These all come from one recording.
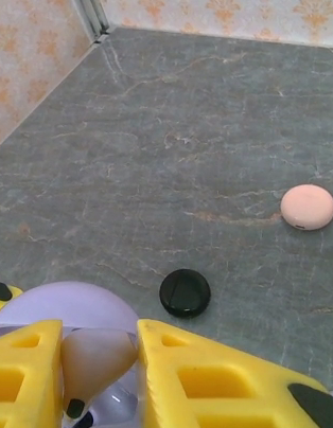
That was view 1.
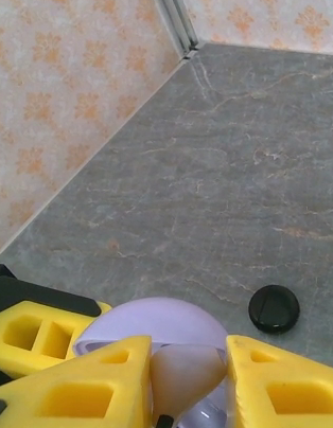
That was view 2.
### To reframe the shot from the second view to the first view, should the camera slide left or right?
right

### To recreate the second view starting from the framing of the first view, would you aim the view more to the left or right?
left

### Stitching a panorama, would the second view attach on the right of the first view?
no

